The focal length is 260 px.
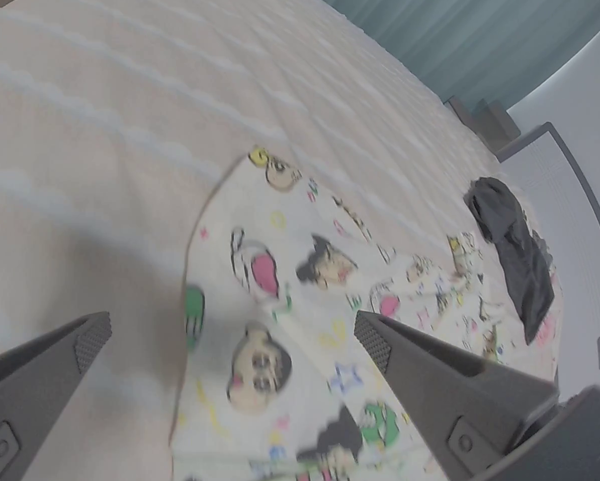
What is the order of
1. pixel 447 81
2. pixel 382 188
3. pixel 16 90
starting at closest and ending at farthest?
pixel 16 90, pixel 382 188, pixel 447 81

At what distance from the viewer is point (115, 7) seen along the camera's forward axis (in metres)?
0.172

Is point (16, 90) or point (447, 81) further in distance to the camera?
point (447, 81)

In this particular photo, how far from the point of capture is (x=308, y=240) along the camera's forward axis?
215mm

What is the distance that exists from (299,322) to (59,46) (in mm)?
310

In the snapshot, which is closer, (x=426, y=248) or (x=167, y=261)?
(x=167, y=261)

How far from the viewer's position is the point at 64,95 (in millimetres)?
120

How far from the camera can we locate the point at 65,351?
2.28 inches

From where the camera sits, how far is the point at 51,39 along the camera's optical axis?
11.7 centimetres

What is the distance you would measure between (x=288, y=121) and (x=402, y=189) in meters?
0.209

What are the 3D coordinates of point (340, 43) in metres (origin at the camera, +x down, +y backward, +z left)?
(-0.478, -0.546, -0.128)

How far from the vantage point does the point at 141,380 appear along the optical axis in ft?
0.377

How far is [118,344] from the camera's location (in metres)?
0.113

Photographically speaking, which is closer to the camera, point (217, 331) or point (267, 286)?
point (217, 331)

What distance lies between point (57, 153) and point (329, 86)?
38.4cm

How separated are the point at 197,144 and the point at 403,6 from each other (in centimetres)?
142.9

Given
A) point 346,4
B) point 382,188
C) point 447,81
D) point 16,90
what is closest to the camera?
point 16,90

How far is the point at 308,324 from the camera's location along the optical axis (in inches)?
7.61

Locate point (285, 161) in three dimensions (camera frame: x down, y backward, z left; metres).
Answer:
(-0.074, -0.240, 0.012)

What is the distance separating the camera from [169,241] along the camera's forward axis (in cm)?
14.8

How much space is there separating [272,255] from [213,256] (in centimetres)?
4.4

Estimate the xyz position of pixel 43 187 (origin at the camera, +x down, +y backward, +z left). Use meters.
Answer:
(-0.025, -0.103, 0.149)
